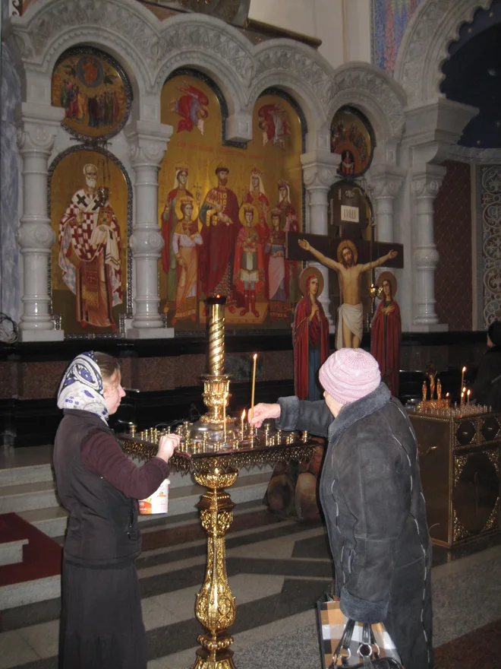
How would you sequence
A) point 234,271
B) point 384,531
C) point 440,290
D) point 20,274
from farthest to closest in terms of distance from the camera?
point 440,290
point 234,271
point 20,274
point 384,531

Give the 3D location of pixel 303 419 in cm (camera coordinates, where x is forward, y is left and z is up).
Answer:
(284, -22, -35)

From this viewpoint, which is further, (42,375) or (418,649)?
(42,375)

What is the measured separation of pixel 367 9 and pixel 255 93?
2.84 m

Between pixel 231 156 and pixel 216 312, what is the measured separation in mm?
5378

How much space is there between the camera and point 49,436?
255 inches

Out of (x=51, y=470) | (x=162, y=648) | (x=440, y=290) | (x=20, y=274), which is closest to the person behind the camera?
(x=162, y=648)

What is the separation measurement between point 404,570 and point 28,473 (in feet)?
13.1

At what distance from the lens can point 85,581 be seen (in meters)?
2.35

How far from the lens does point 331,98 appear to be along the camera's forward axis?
858cm

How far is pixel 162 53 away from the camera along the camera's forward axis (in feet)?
23.1

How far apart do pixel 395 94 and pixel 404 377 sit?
3768mm

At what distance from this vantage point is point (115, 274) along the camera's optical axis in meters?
7.15

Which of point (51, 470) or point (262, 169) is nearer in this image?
point (51, 470)

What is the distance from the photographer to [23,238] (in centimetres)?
638

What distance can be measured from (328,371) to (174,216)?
18.4ft

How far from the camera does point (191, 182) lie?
25.2 ft

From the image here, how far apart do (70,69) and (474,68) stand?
5.75 m

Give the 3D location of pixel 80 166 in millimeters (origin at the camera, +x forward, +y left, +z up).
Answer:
(6934, 1734, 1703)

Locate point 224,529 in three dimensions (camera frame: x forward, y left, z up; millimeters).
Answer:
(2941, 113, -840)

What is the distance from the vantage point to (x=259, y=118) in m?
8.30

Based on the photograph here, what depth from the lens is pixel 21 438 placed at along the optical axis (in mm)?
6309

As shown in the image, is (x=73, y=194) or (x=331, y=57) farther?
(x=331, y=57)
